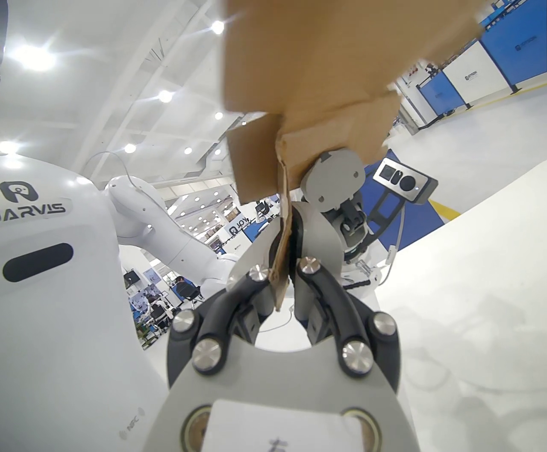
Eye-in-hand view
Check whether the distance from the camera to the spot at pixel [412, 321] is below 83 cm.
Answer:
yes
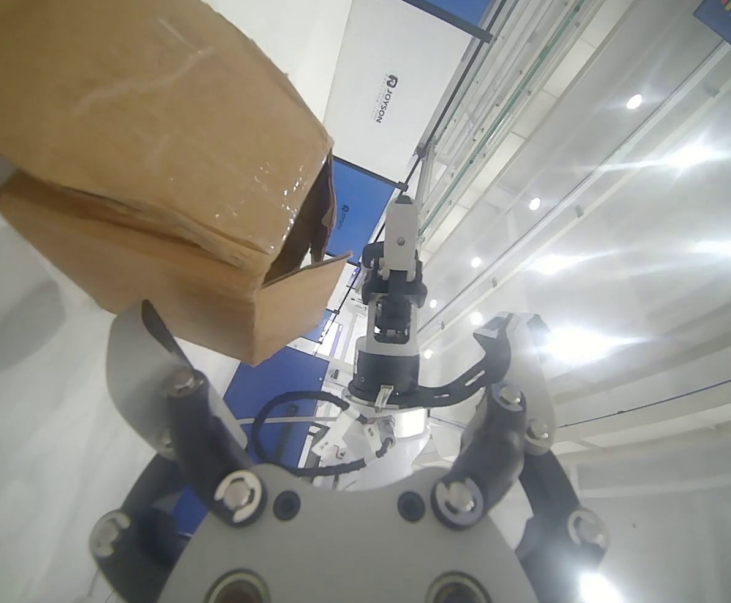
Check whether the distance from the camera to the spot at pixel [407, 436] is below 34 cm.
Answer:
yes
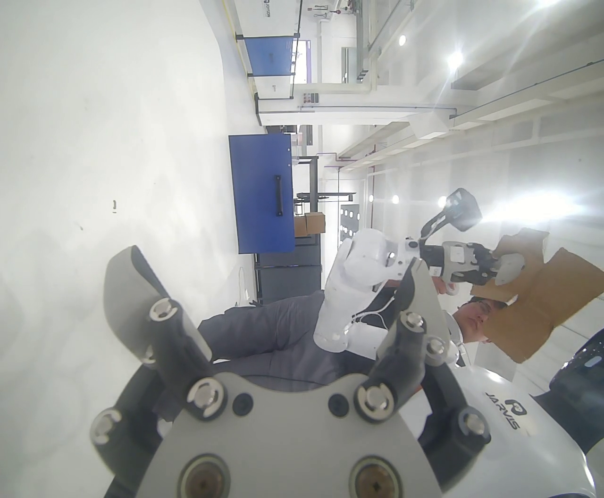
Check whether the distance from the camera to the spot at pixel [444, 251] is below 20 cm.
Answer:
no
